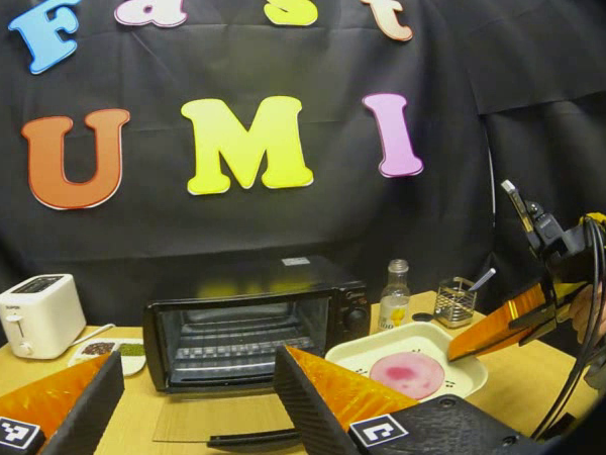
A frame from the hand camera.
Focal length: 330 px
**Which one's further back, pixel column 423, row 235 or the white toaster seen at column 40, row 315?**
pixel column 423, row 235

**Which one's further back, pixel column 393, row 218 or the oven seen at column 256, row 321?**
pixel column 393, row 218

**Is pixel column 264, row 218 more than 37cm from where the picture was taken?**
yes

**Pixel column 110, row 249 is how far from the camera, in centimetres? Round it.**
69cm

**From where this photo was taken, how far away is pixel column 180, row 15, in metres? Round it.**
0.69m

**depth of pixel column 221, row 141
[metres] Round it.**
0.78m

